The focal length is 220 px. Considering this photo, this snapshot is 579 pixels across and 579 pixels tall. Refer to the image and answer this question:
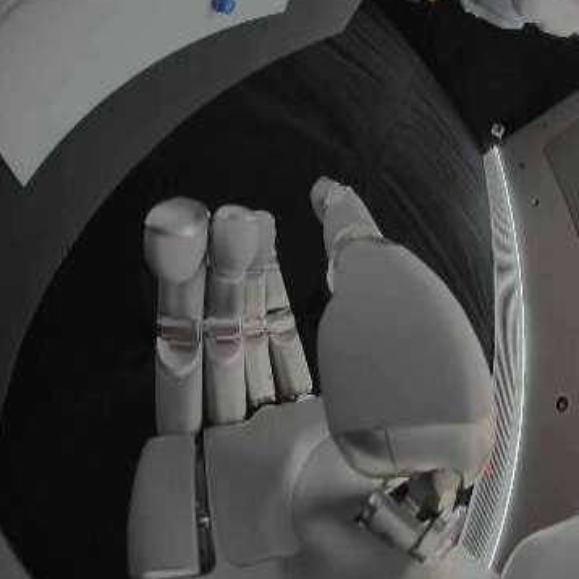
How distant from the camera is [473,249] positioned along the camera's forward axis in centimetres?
106.6

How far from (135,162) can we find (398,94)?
1.617 m

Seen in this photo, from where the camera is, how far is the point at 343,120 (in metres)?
0.833

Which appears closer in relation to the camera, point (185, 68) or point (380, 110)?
point (185, 68)

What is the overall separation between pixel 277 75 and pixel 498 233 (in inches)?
81.85

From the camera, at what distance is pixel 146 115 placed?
195mm

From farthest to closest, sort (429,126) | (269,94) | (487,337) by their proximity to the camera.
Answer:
(429,126)
(487,337)
(269,94)

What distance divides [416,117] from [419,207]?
74.5cm

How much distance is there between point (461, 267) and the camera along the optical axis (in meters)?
0.943

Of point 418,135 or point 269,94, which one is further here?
point 418,135

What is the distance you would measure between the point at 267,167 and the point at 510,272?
190.3 centimetres

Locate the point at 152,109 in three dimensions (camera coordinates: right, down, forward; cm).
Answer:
(-16.8, -16.7, 19.7)

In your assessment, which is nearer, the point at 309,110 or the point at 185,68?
the point at 185,68

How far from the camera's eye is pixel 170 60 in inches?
6.56

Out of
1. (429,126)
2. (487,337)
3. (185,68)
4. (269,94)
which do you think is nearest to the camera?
(185,68)

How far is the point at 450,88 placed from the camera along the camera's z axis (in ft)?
5.619

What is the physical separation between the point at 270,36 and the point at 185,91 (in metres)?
0.187

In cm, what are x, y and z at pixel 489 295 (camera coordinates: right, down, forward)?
(130.7, 5.0, 105.0)

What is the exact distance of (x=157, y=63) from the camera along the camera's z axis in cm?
15.5

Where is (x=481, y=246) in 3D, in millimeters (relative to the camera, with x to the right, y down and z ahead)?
(1348, -229, 1145)

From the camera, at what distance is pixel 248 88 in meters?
0.683

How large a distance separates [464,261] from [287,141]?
1.093 metres

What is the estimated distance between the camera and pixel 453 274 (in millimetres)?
892
